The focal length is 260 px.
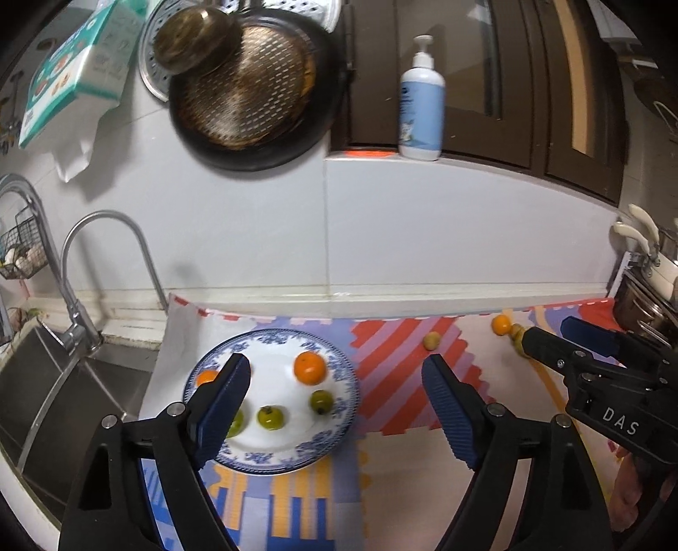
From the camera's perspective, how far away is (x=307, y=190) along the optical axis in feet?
1.045

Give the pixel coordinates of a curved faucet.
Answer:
(65, 260)

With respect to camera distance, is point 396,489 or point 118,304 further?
point 118,304

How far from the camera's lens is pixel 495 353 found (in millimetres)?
338

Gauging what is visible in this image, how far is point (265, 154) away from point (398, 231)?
203 mm

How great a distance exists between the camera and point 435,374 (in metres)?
0.091

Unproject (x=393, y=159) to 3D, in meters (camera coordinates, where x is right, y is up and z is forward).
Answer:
(0.073, 0.165, 0.300)

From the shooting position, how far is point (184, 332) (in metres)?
0.322

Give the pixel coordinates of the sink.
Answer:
(55, 390)

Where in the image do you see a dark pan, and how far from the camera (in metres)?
(254,89), 0.208 metres

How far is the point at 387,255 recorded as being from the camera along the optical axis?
37.0 cm

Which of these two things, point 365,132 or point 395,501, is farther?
point 365,132

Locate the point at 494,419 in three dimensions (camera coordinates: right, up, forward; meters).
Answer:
(0.050, -0.041, 0.063)

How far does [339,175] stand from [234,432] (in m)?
0.324

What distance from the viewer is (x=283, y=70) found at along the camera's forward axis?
0.651 ft

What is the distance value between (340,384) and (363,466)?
0.106 meters

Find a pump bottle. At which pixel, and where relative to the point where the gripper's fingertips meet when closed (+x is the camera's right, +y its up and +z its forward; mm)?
[421,106], offset (111, 267, 131)

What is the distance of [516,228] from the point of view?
0.340 meters

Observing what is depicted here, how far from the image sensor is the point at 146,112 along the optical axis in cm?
23.4

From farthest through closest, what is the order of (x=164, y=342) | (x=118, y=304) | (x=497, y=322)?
(x=118, y=304) → (x=497, y=322) → (x=164, y=342)

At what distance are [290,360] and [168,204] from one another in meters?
0.294
